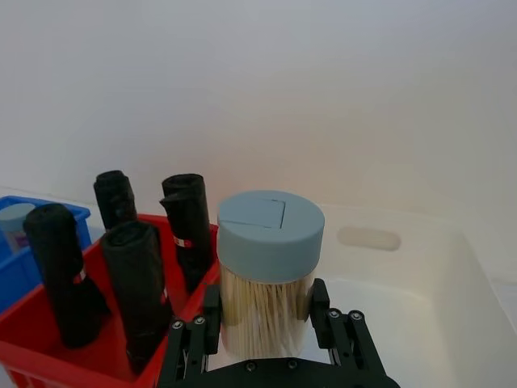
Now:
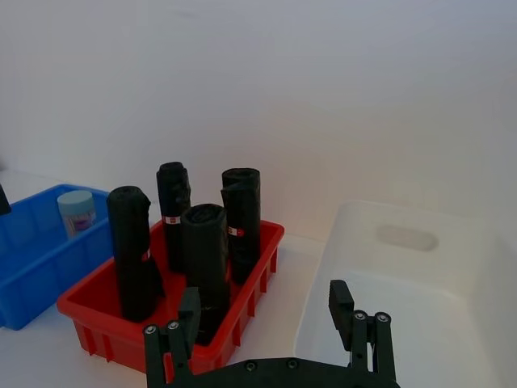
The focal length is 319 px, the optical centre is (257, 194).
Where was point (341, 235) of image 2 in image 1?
hidden
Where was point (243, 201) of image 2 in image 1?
[186, 211]
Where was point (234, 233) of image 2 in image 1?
[181, 244]
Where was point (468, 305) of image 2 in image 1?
[431, 305]
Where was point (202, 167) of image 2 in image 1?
[158, 170]
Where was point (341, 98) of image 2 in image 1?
[293, 91]
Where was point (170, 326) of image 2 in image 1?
on the gripper
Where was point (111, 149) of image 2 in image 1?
[64, 155]
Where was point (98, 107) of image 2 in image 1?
[44, 111]
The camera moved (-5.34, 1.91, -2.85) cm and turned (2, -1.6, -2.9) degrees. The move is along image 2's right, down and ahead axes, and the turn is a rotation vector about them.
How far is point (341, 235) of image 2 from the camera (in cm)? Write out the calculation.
Same point in image 1: hidden, so can't triangulate
Estimated depth ≈ 44.2 cm
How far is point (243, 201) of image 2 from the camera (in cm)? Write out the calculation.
Same point in image 1: (186, 211)
Lens distortion: small
Without the rotation = (186, 211) rotated by (-2, 1.6, 2.9) degrees = (194, 219)
Shift in x = 194 - 243 = -49 px
Pixels from centre = 194 - 257 = -63 px
Depth = (focal length * move right - pixels from centre * move ahead) / shift = (319 * (-5.34) - (-63) * (-2.85)) / (-49) = (-1703.46 - 179.55) / (-49) = -1883.01 / (-49) = 38.4 cm
